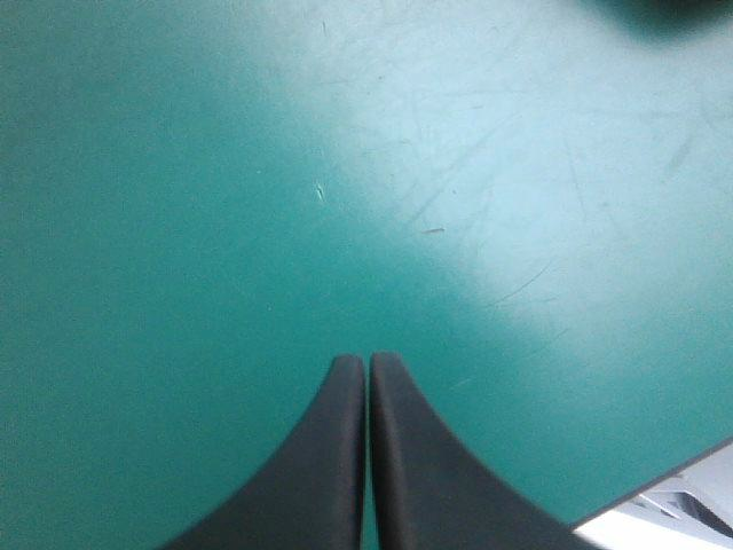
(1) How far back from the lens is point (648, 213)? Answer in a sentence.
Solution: The distance from the camera to point (648, 213) comes out to 21.6 cm.
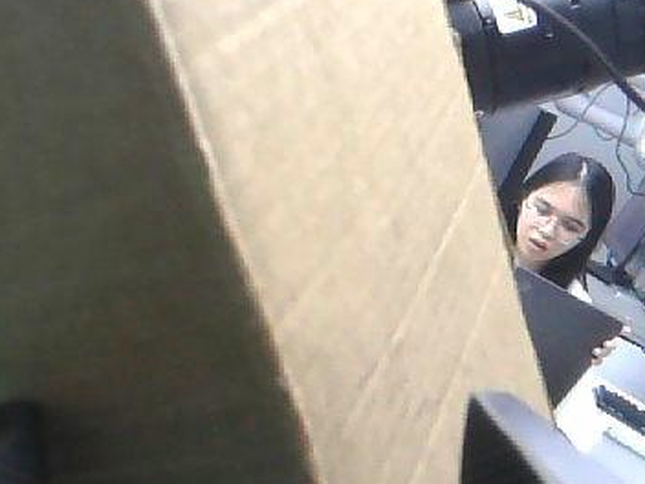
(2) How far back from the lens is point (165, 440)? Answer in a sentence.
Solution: The distance from the camera to point (165, 440) comes out to 11.2 cm.
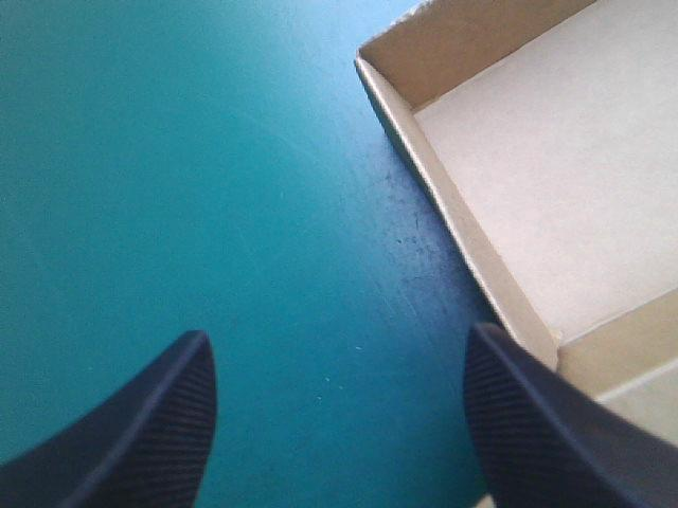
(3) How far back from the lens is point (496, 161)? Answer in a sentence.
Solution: The distance from the camera to point (496, 161) comes out to 32.1 cm.
